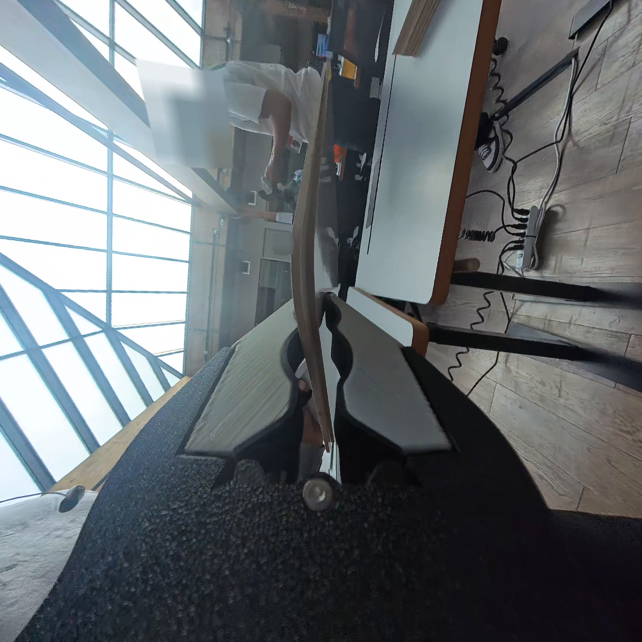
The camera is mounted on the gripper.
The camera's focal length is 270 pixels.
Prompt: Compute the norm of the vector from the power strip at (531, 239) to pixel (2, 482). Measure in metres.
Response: 5.900

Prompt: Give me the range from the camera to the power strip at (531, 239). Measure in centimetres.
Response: 112.2

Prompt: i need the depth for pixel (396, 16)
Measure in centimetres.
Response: 103.0

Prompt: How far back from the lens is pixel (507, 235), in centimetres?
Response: 129.5

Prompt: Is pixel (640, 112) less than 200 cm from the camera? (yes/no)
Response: Yes.

